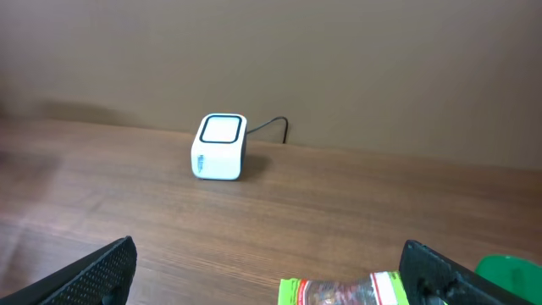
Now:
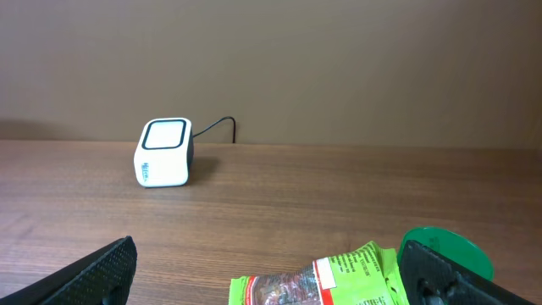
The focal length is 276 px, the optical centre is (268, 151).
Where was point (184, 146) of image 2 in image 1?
[238, 143]
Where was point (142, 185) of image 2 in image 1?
[197, 176]
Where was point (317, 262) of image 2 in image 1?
[375, 275]
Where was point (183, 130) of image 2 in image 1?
[238, 126]
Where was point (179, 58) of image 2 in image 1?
[239, 56]
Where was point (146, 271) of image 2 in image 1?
[199, 259]
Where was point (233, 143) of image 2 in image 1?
[283, 143]
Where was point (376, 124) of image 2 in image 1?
[437, 136]
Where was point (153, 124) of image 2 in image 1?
[211, 119]
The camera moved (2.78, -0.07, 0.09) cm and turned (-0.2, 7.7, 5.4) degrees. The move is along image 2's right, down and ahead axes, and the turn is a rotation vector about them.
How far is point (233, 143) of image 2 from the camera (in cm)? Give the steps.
Same point in image 1: (283, 143)
Lens distortion: small
Without the rotation = (283, 143) rotated by (0.2, -7.7, -5.4) degrees = (245, 142)
Disparity in x = 245 − 233 = 12 px
Pixels from centre = 245 − 268 = -23 px
Depth = (focal length × move right − pixels from centre × move ahead) / disparity = (276 × 2.78 − (-23) × 0.09) / 12 = (767.28 − (-2.07)) / 12 = 769.35 / 12 = 64.1 cm
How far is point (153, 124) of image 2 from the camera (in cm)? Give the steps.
Same point in image 1: (211, 119)
Lens distortion: small
Without the rotation = (211, 119) rotated by (0.2, -7.7, -5.4) degrees = (168, 124)
Disparity in x = 168 − 153 = 15 px
Pixels from centre = 168 − 268 = -100 px
Depth = (focal length × move right − pixels from centre × move ahead) / disparity = (276 × 2.78 − (-100) × 0.09) / 15 = (767.28 − (-9)) / 15 = 776.28 / 15 = 51.8 cm
